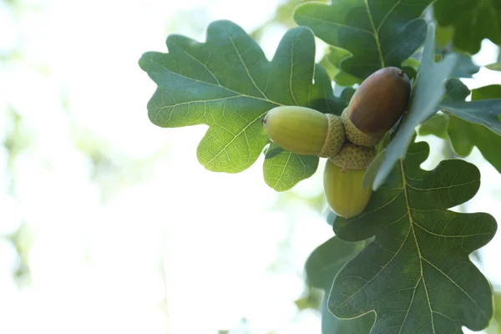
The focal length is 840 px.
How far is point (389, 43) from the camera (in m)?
0.329
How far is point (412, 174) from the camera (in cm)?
32.5
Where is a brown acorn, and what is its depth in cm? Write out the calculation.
Pixel: (377, 106)
Endpoints: (351, 141), (402, 70)
Span in pixels = √((402 - 351)² + (141 - 70)²) = 87 px
Physical span ≈ 3.1 cm
Depth = focal length · physical span / span in pixels = 840 · 3.1 / 87 = 29.9 cm
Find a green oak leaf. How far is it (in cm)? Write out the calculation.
Pixel: (236, 93)
Endpoints: (141, 68), (345, 104)
Span in pixels = √((345 - 141)² + (104 - 68)²) = 207 px
Physical span ≈ 8.2 cm
Depth = focal length · physical span / span in pixels = 840 · 8.2 / 207 = 33.3 cm
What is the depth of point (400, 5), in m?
0.328
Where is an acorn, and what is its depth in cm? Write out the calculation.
Pixel: (305, 130)
Endpoints: (262, 120), (344, 140)
Span in pixels = √((344 - 262)² + (140 - 120)²) = 84 px
Physical span ≈ 3.1 cm
Depth = focal length · physical span / span in pixels = 840 · 3.1 / 84 = 31.0 cm
